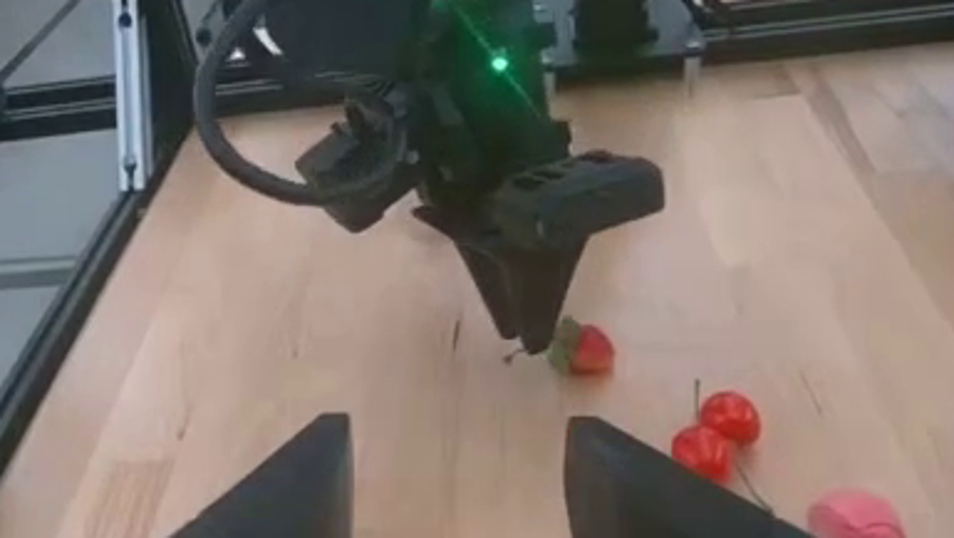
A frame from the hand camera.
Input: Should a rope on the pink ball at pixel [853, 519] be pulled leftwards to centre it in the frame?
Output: Yes.
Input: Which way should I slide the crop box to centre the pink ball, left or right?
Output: Right.
